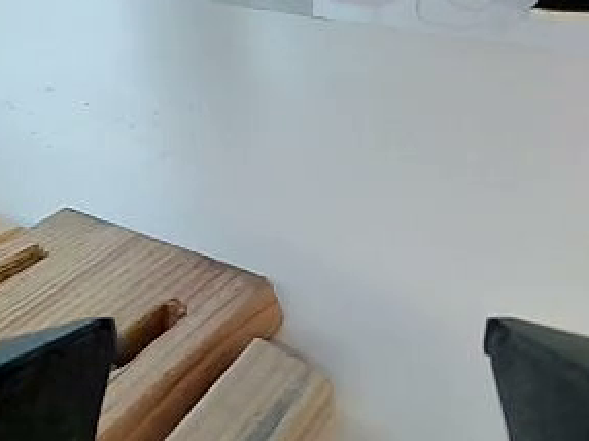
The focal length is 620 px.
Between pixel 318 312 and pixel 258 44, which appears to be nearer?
pixel 318 312

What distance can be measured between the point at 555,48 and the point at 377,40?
15.1 cm

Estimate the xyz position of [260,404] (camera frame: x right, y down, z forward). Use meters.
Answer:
(-0.011, 0.060, 0.200)

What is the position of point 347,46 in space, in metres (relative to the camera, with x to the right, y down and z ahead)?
(0.047, -0.151, 0.574)

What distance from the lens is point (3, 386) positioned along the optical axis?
71 mm

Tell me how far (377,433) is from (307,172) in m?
0.20

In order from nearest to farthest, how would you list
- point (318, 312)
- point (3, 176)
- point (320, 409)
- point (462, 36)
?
1. point (320, 409)
2. point (318, 312)
3. point (3, 176)
4. point (462, 36)

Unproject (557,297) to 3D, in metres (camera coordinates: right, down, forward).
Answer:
(0.111, 0.033, 0.258)

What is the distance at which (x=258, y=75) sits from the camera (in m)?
0.53

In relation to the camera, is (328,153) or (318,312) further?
(328,153)

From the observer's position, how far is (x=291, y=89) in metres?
0.50

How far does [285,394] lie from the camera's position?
0.666 feet

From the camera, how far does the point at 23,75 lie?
586mm

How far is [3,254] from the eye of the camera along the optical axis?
0.931 ft

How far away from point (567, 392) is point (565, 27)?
0.56m

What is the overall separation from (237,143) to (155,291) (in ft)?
0.62

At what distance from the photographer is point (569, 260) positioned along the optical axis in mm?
279

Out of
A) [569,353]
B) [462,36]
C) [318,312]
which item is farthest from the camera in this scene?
[462,36]

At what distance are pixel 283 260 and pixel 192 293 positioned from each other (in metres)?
0.07

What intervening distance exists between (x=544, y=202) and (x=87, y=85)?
1.282 ft

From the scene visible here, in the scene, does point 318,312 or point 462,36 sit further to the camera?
point 462,36

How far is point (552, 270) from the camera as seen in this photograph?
275 mm

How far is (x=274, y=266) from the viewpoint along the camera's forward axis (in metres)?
0.30
